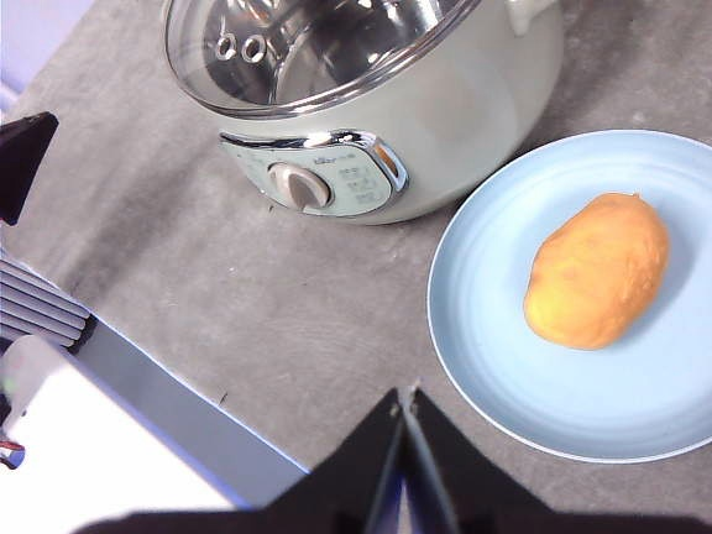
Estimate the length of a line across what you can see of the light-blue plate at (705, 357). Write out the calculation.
Actual size ≈ 19.8 cm
Edge pixels: (609, 131), (609, 461)
Size in pixels = 461 − 131 = 330 px
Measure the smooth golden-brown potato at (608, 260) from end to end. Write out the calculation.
Actual size ≈ 8.8 cm
Edge pixels: (538, 334), (655, 212)
Size in pixels = √((655 − 538)² + (334 − 212)²) = 169 px
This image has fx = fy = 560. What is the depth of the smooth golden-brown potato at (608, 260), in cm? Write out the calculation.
Distance = focal length × actual size / size in pixels = 560 × 8.8 / 169 = 29.2 cm
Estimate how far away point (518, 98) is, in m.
0.338
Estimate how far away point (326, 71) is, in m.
0.446
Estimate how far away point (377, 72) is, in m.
0.285
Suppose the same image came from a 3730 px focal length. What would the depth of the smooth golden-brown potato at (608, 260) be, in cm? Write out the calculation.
Distance = focal length × actual size / size in pixels = 3730 × 8.8 / 169 = 194.2 cm
